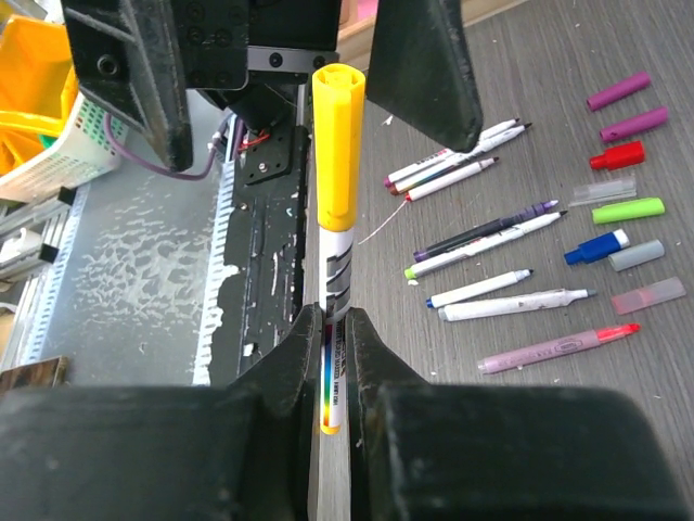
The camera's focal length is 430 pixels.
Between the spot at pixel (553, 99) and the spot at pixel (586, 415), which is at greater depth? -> the spot at pixel (553, 99)
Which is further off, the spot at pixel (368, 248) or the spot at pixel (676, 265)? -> the spot at pixel (368, 248)
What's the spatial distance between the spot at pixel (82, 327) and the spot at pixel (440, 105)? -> 62.5 centimetres
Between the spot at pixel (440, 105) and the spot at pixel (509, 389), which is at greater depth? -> the spot at pixel (440, 105)
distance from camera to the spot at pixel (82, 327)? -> 60.1 centimetres
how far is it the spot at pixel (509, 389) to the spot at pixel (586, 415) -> 0.6 centimetres
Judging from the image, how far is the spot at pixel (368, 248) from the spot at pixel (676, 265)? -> 23.5 centimetres
